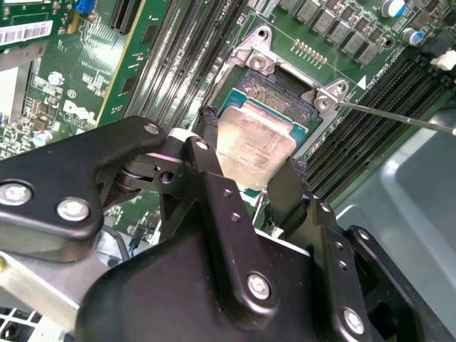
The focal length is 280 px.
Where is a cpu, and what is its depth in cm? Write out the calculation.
Pixel: (258, 138)
Edge pixels: (218, 127), (282, 164)
Size in pixels = sqrt((282 - 218)^2 + (164 - 127)^2) = 74 px
Physical size ≈ 4.0 cm
Distance from the camera = focal length * physical size / size in pixels = 280 * 4.0 / 74 = 15.1 cm
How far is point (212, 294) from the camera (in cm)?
6.2
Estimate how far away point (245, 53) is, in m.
0.16
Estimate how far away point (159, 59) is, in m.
0.16
